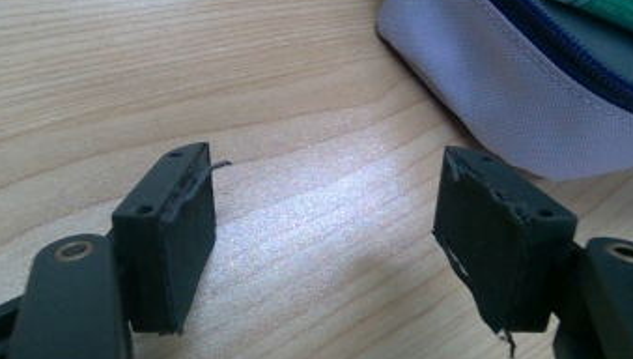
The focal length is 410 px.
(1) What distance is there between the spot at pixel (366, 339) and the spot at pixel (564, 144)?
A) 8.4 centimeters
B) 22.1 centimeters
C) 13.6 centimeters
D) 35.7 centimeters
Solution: A
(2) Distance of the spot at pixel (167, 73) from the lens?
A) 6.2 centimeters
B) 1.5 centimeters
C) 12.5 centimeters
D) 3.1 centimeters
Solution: C
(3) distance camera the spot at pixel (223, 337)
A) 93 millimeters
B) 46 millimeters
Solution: A
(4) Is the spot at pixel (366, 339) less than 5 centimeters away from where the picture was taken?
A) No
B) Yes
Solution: A
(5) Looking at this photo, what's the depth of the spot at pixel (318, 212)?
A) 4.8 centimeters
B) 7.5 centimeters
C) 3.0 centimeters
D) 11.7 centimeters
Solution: D
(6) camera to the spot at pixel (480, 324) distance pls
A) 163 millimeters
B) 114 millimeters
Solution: B
